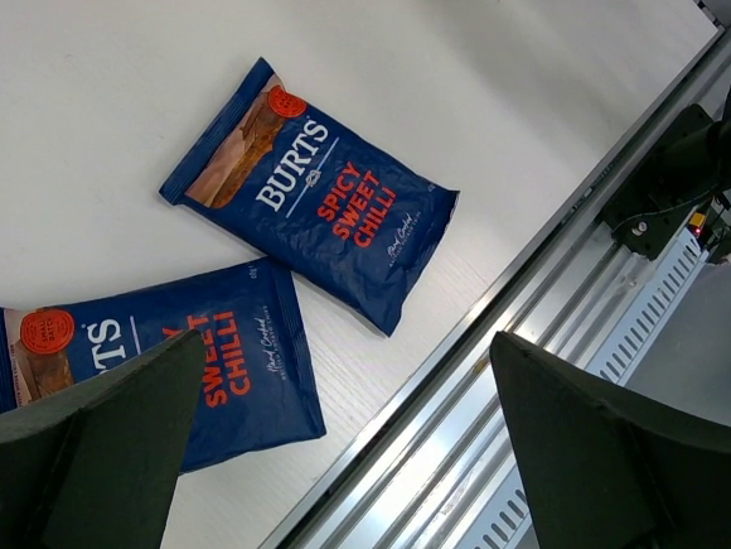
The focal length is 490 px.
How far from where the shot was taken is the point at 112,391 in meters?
0.093

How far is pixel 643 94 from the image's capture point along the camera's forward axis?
53.2cm

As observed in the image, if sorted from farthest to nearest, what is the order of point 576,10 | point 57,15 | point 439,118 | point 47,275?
point 576,10
point 439,118
point 57,15
point 47,275

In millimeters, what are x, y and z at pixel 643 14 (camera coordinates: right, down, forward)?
(317, -296, 561)

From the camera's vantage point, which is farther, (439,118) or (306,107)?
(439,118)

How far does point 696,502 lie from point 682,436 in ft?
0.037

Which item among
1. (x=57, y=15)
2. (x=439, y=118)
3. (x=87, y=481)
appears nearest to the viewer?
(x=87, y=481)

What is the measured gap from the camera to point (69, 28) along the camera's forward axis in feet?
1.181

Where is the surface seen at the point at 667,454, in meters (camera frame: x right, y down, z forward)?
(0.042, 0.025, 0.067)

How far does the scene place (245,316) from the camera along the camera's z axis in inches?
13.23

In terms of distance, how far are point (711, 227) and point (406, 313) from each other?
0.360 meters

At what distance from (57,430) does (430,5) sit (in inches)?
19.52

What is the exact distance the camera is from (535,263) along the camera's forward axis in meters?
0.443

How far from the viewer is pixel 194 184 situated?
34.6 centimetres

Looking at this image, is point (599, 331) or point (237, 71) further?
point (599, 331)

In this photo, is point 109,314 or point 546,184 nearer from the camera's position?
point 109,314

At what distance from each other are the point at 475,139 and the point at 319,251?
0.637 feet

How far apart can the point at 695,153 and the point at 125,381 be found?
51.4 cm

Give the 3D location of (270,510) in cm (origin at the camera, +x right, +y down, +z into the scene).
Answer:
(-6.5, 16.1, 33.1)

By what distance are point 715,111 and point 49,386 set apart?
694 millimetres

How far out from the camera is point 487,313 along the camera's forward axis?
41.7cm

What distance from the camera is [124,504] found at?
95 mm

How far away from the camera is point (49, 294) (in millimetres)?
318
